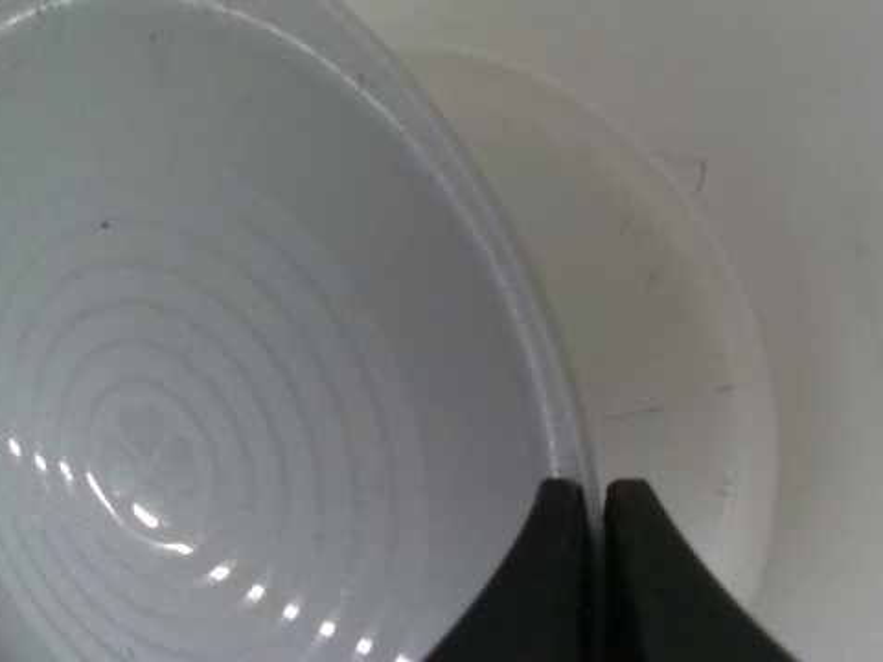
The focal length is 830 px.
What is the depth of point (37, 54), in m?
0.142
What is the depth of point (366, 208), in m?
0.131
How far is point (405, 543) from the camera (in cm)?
13.9
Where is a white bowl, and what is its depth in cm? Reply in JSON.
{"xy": [674, 368], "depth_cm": 18.9}
